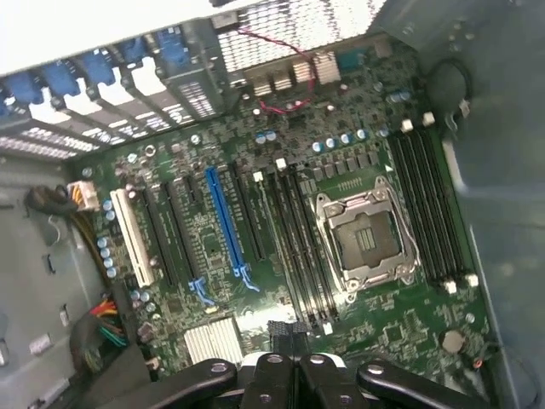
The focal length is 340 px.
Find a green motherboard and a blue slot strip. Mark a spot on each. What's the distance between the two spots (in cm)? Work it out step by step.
Green motherboard: pixel (224, 192), depth ~ 30.2 cm
Blue slot strip: pixel (241, 270), depth ~ 29.0 cm
Gap across the image ~ 7.0 cm
Depth gap = 30.2 - 29.0 = 1.2 cm
Total distance = sqrt(gap across the image**2 + depth gap**2) = sqrt(7.0**2 + 1.2**2) = 7.1 cm
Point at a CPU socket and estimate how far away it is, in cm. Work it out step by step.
Location: (371, 249)
Edge pixels: (355, 195), (381, 283)
Apparent size = sqrt((381 - 355)**2 + (283 - 195)**2) = 92 px
Physical size ~ 8.3 cm
Distance = focal length * physical size / apparent size = 340 * 8.3 / 92 = 30.7 cm
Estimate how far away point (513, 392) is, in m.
0.309
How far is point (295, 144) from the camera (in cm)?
30.2
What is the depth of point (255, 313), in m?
0.305
